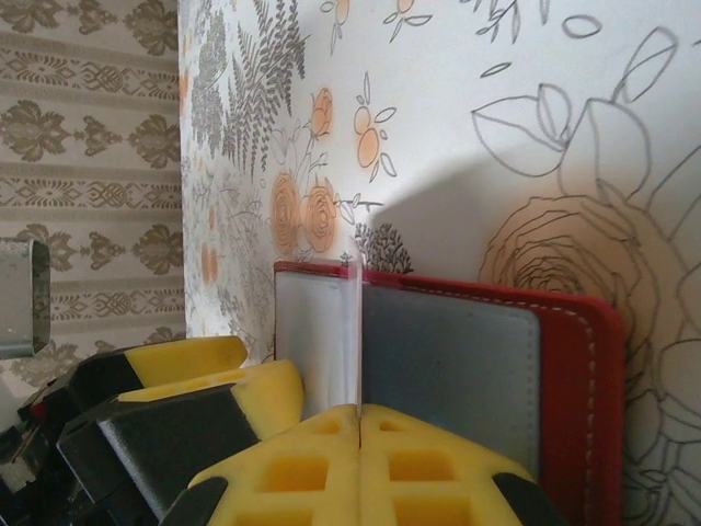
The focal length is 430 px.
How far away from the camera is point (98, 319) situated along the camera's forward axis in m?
0.55

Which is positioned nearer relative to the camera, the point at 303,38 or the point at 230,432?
the point at 230,432

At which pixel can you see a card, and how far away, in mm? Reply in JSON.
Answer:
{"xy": [358, 329], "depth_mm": 127}

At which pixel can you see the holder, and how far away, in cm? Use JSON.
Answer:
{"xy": [575, 329], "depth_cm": 6.9}

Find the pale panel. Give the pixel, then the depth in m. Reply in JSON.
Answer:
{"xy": [312, 340], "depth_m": 0.157}

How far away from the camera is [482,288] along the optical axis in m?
0.09

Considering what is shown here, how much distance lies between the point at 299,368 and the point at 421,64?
0.12 meters

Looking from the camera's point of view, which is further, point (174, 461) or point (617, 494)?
point (174, 461)

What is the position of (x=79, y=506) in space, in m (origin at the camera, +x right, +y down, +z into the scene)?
(-0.078, 0.070, 0.121)

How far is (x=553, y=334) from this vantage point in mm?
72

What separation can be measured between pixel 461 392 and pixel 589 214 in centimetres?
4.4

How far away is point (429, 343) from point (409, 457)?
3.3 cm

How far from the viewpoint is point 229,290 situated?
312 mm

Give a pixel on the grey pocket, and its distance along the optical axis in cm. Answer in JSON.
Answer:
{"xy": [449, 373], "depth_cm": 9.4}

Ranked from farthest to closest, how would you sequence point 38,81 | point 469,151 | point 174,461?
point 38,81 > point 174,461 > point 469,151

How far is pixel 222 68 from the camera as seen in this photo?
30.2cm

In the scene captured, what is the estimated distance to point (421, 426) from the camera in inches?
3.07

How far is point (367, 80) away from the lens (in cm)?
13.3

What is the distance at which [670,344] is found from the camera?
0.205 ft

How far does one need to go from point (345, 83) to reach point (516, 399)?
0.374 ft

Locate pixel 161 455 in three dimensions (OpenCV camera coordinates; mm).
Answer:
(-55, 55, 121)
